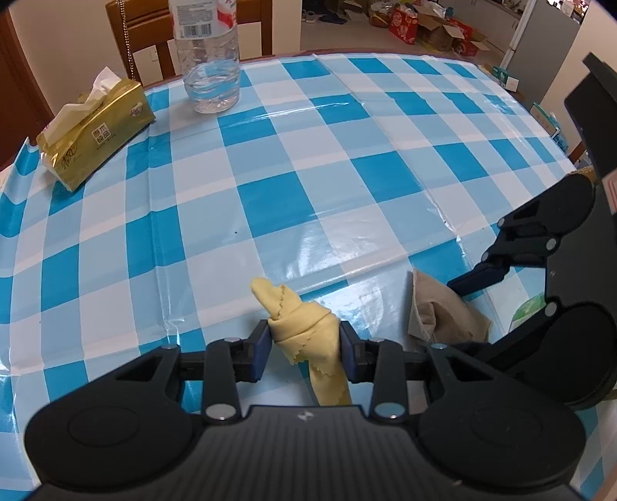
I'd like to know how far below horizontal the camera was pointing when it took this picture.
63 deg
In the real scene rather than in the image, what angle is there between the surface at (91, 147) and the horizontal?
82 deg
